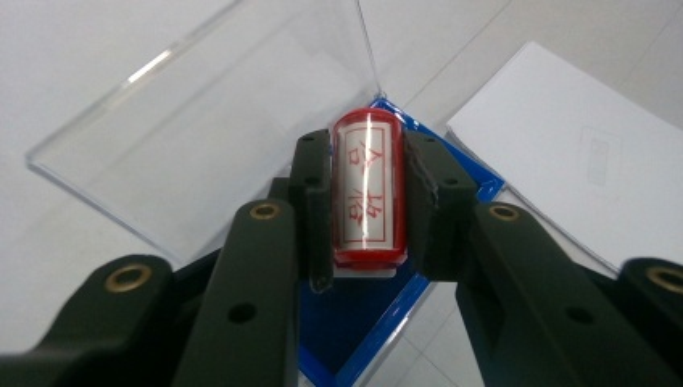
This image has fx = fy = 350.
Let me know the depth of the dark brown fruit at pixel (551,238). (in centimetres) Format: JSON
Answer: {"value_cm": null}
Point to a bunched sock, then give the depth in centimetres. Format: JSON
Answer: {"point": null, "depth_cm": null}
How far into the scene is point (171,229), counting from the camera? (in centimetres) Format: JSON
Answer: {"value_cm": 18.5}
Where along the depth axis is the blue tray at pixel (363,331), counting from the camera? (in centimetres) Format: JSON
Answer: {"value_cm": 15.3}
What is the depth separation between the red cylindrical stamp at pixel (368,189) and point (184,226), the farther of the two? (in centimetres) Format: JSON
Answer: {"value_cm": 8.4}
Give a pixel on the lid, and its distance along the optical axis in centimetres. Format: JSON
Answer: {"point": [210, 136], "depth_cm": 19.5}
